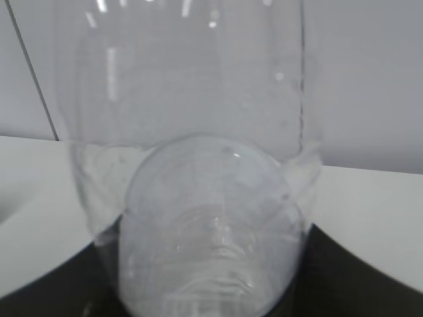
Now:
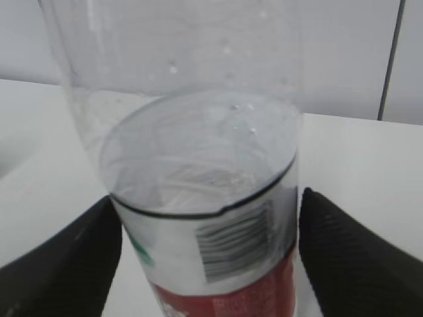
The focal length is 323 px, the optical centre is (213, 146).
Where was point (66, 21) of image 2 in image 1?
[56, 89]
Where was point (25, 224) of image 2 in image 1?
[27, 258]
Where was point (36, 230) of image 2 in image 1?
[36, 262]
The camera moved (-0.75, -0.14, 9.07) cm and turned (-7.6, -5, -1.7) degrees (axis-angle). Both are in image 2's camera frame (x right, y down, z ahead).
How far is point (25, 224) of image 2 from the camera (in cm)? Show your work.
In image 1: (27, 258)
Lens distortion: small
Corrected for the turn = (27, 258) rotated by (7.6, 5, 1.7) degrees = (66, 203)
Parallax in x = 66 - 25 = 41 px
Pixels from centre = 66 - 213 = -147 px
Depth = (focal length · move right - pixels from centre · move ahead) / parallax = (323 · (-0.75) - (-147) · 9.07) / 41 = (-242.25 - (-1333.29)) / 41 = 1091.04 / 41 = 26.6 cm
